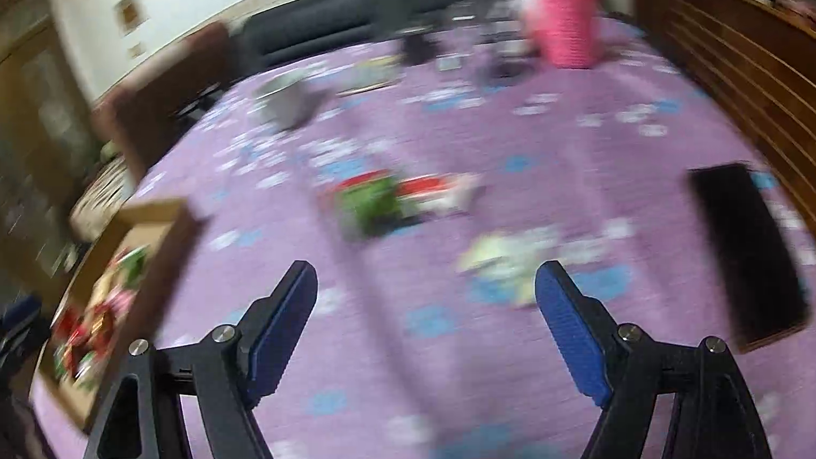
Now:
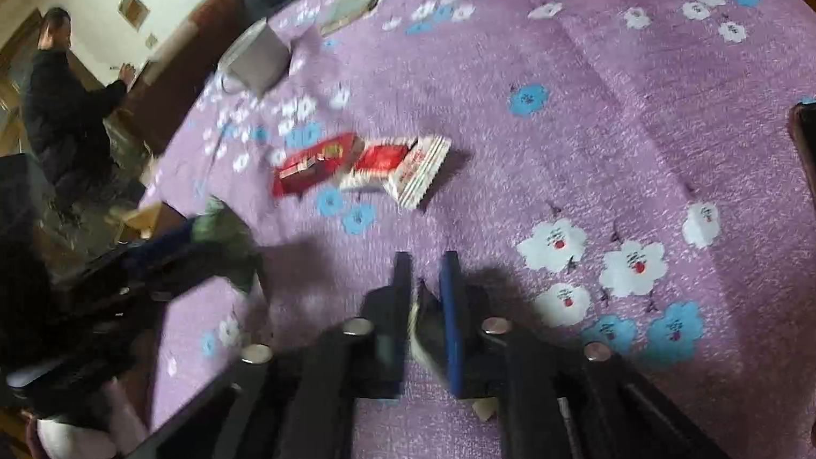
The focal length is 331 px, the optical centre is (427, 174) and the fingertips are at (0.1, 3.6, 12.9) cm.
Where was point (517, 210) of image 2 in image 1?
[513, 222]
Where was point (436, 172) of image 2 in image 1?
[462, 198]
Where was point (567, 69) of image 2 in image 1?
[544, 147]
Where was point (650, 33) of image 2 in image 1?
[599, 130]
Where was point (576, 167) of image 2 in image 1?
[549, 201]
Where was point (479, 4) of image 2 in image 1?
[482, 97]
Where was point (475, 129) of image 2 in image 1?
[483, 178]
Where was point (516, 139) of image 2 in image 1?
[510, 185]
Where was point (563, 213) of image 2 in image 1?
[542, 223]
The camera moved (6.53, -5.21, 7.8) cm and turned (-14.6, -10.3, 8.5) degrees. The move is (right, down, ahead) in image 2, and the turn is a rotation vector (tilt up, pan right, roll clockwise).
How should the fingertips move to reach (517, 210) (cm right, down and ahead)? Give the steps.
In image 1: (513, 222)
Lens distortion: small
Without the rotation = (513, 222) rotated by (14.6, 10.3, -8.5) degrees = (581, 119)
Disparity in y = 119 - 210 = -91 px
Pixels from centre = 119 - 174 = -55 px
Depth = (focal length · move down - pixels from centre · move ahead) / disparity = (331 · (-5.21) - (-55) · 7.8) / (-91) = (-1724.51 - (-429)) / (-91) = -1295.51 / (-91) = 14.2 cm
Right of the camera = (x - centre x) · depth / focal length = (517 - 427) · 14.2 / 331 = 3.9 cm
Down from the camera = (y - centre y) · depth / focal length = (210 - 174) · 14.2 / 331 = 1.5 cm
Offset = (right, down, depth) - fingertips = (3.9, 1.5, 14.2) - (0.1, 3.6, 12.9) = (3.8, -2.1, 1.3) cm
Between the fingers? no
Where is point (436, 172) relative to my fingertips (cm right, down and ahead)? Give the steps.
In image 1: (462, 198)
Lens distortion: small
Without the rotation = (462, 198) rotated by (14.6, 10.3, -8.5) degrees = (522, 102)
Disparity in x = 522 - 436 = 86 px
Pixels from centre = 522 - 427 = 95 px
Depth = (focal length · move right - pixels from centre · move ahead) / disparity = (331 · 6.53 - 95 · 7.8) / 86 = (2161.43 - 741) / 86 = 1420.43 / 86 = 16.5 cm
Right of the camera = (x - centre x) · depth / focal length = (436 - 427) · 16.5 / 331 = 0.4 cm
Down from the camera = (y - centre y) · depth / focal length = (172 - 174) · 16.5 / 331 = -0.1 cm
Offset = (right, down, depth) - fingertips = (0.4, -0.1, 16.5) - (0.1, 3.6, 12.9) = (0.3, -3.7, 3.6) cm
Between the fingers? no
